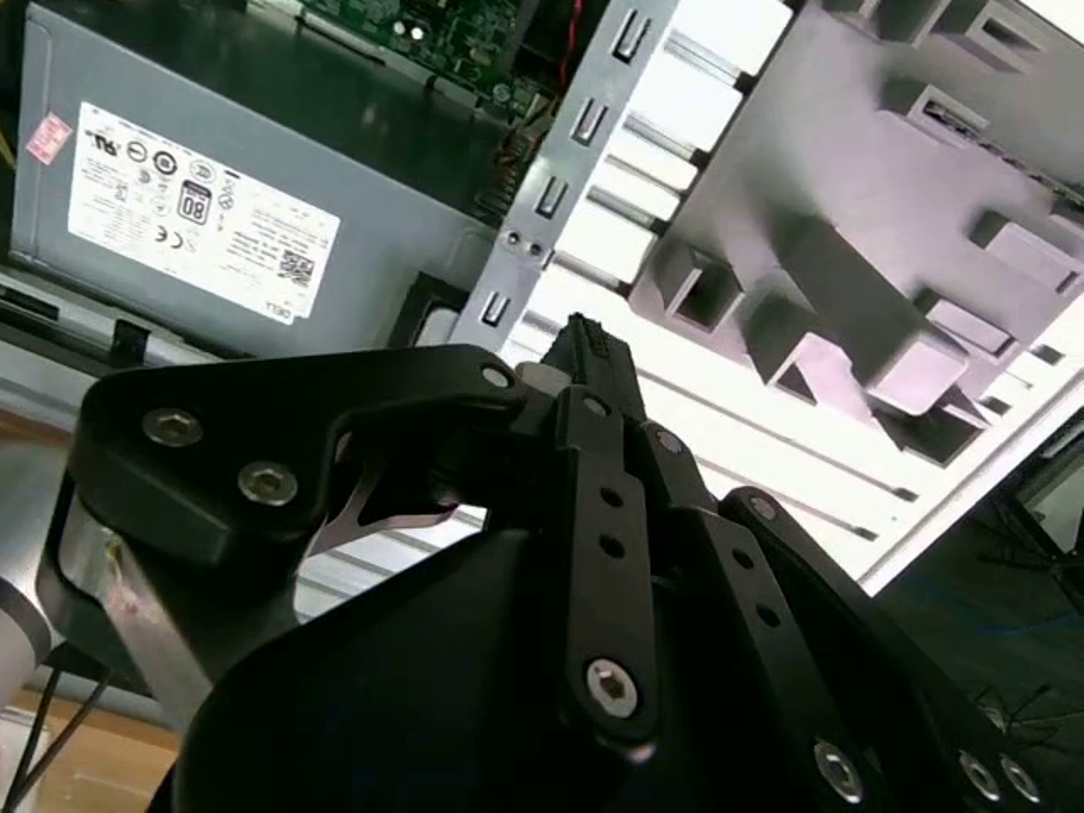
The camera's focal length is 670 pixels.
The longest side of the white label at pixel (160, 204) is approximately 7.8 cm.
The depth of the small pinkish sticker at pixel (51, 136) is 19.4 cm.
The z-distance from the camera to the white label at pixel (160, 204) is 20.3 cm.
